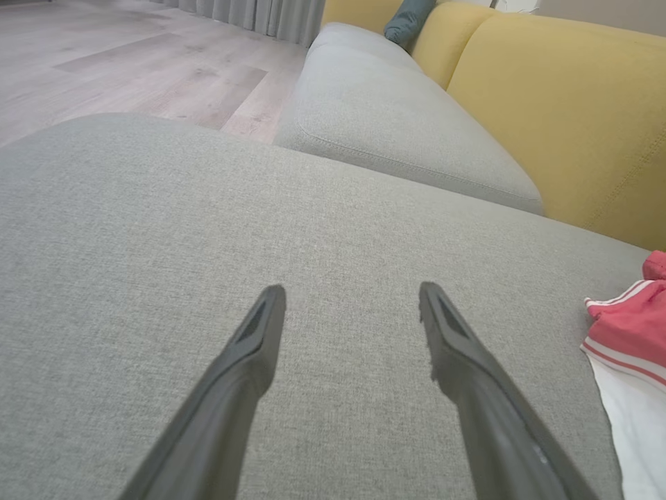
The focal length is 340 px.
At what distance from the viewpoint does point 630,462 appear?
18.5cm

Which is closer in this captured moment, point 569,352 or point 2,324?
point 2,324

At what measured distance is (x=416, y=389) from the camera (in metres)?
0.192

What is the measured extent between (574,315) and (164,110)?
58.20 inches

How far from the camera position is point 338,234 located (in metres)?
0.287

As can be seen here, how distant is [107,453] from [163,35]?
109.06 inches

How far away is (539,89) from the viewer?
85.8cm

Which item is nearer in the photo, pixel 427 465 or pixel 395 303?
pixel 427 465

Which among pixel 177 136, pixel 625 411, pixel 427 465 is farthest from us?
pixel 177 136

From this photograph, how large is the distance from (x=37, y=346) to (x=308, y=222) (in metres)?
0.191

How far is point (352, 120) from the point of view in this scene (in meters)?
0.649

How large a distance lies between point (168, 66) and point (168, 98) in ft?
1.604

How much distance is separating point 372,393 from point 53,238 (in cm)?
22.2

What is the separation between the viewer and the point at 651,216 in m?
0.596

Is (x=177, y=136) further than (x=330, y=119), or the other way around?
(x=330, y=119)

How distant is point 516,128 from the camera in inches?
36.02

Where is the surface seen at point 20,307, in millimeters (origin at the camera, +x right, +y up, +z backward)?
(-165, -31, -179)

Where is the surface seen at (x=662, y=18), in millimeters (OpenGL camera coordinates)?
(927, 658, -875)

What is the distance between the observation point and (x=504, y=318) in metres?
0.253

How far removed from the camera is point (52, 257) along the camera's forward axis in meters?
0.208

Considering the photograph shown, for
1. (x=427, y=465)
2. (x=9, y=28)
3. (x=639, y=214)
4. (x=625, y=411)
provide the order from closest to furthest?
(x=427, y=465), (x=625, y=411), (x=639, y=214), (x=9, y=28)

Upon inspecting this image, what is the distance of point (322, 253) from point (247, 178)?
0.125 meters

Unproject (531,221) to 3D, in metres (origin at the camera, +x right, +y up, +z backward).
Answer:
(0.265, 0.039, -0.439)
